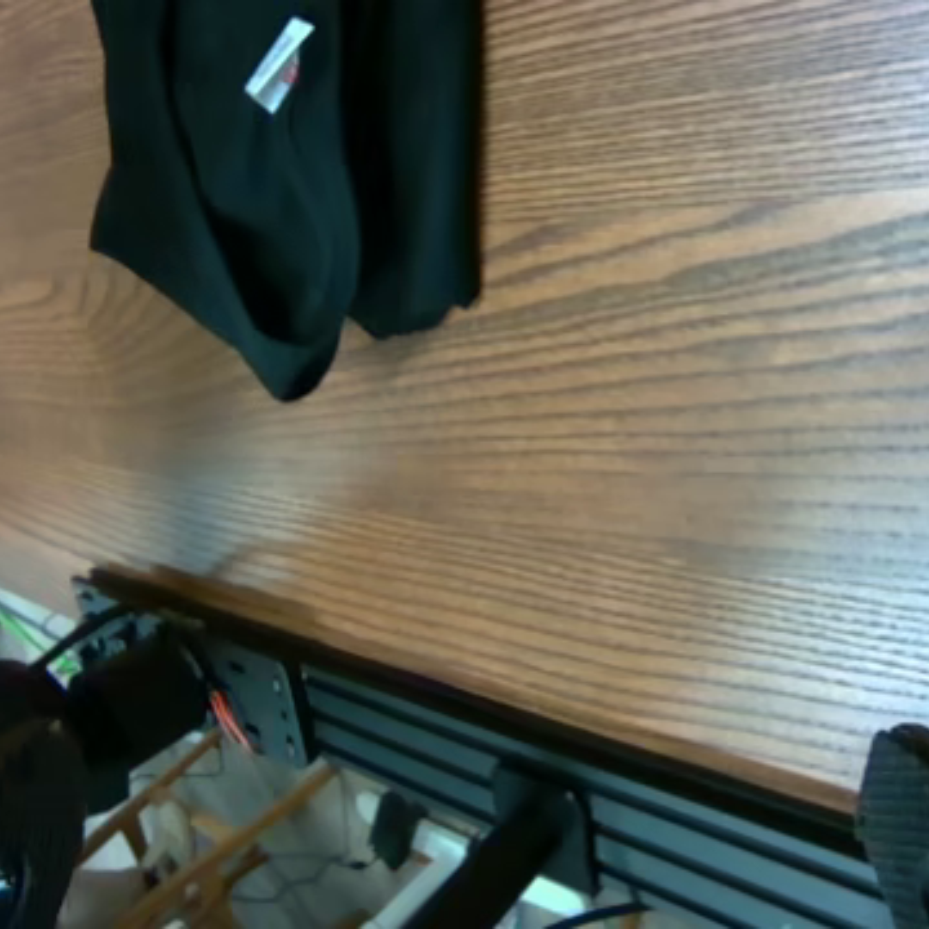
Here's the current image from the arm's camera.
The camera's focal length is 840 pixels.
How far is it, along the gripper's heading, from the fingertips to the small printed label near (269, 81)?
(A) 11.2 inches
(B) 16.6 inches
(A)
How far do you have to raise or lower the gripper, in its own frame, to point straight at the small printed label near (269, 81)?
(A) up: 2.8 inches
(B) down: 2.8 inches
(A)
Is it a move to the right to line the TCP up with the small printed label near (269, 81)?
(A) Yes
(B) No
(B)
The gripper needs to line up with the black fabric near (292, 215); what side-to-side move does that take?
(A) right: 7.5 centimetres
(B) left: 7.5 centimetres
(B)
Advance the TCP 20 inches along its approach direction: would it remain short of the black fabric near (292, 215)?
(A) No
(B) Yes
(A)
